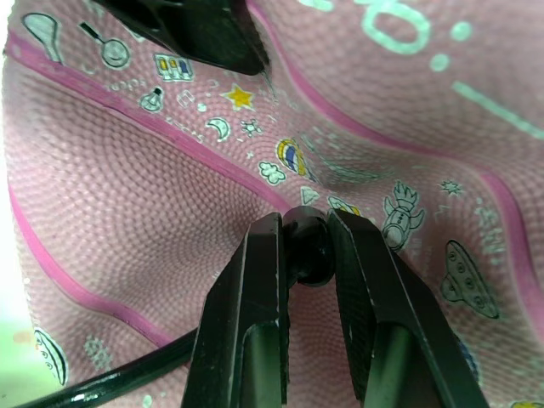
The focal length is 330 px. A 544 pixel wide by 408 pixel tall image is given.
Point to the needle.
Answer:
(306, 246)

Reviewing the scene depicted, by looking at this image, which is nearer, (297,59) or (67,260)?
(297,59)

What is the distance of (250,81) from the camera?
8.9 centimetres

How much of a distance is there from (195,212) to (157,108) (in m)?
0.030

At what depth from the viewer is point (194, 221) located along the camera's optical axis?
95 mm

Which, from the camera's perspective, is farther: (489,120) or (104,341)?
(104,341)

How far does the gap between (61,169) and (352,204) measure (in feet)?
0.256

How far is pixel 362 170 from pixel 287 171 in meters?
0.031

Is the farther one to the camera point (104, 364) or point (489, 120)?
point (104, 364)

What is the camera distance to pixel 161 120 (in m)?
0.089

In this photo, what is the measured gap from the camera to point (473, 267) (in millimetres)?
73

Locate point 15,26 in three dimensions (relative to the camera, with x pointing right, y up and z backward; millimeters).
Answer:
(-54, 36, -70)

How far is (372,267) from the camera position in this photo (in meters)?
0.069

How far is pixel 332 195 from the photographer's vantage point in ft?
0.341

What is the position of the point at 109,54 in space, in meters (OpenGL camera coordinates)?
(-0.038, 0.033, -0.077)

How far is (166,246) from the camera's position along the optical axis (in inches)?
3.58

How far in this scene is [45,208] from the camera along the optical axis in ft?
0.262

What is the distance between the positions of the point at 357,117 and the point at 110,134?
0.191ft
